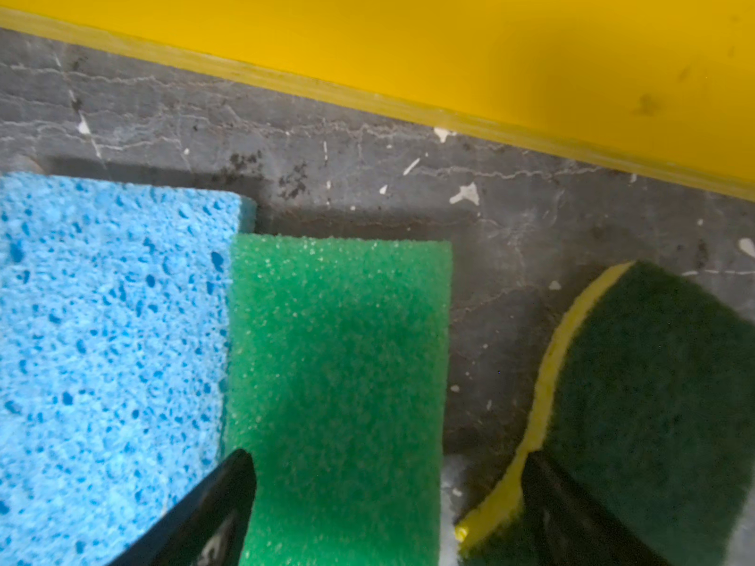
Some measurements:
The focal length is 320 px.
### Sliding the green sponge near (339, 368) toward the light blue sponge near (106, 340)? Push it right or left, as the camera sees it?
Left

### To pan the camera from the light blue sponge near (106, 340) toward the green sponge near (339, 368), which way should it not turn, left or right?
Left

